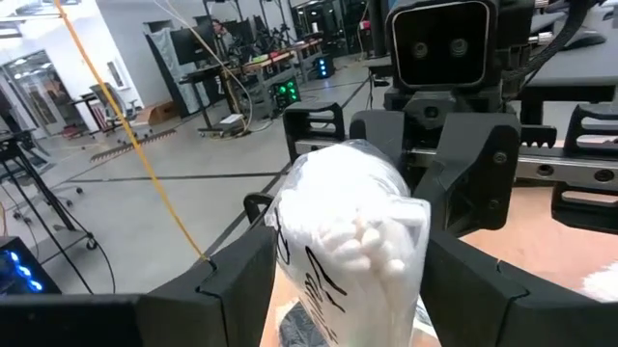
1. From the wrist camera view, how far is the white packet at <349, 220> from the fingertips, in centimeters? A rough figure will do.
about 3 centimeters
